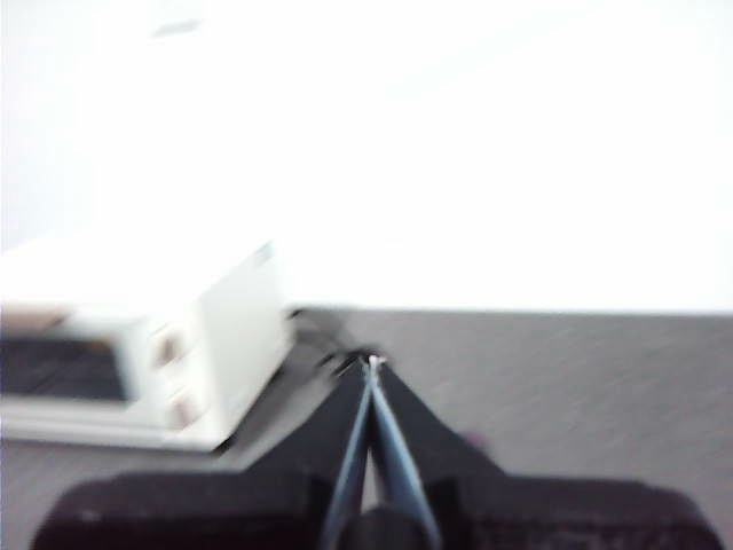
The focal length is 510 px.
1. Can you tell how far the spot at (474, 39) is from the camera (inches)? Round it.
roughly 28 in
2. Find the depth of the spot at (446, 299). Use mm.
roughly 850 mm
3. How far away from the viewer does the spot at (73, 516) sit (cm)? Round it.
roughly 5 cm
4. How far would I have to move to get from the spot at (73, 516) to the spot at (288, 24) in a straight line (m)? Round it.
roughly 0.79 m
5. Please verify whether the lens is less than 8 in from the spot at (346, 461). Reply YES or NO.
YES
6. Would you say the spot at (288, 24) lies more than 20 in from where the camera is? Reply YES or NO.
YES
